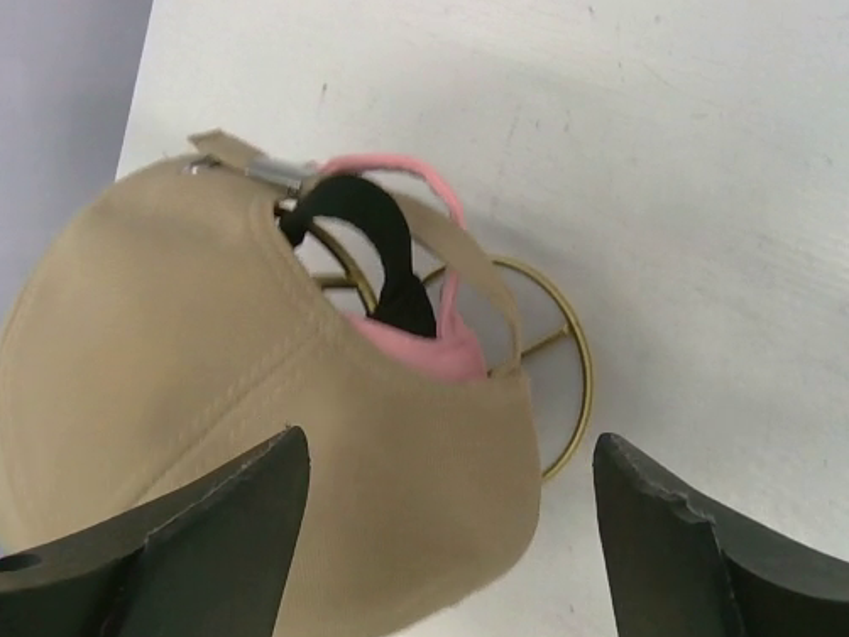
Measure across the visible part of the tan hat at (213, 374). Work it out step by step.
Physical size ≈ 17.6 cm
Endpoints: (23, 294), (537, 511)
Size in pixels = sqrt((537 - 23)^2 + (511 - 294)^2) = 558 px
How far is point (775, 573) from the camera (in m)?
0.073
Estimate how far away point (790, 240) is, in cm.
30.2
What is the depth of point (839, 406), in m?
0.297
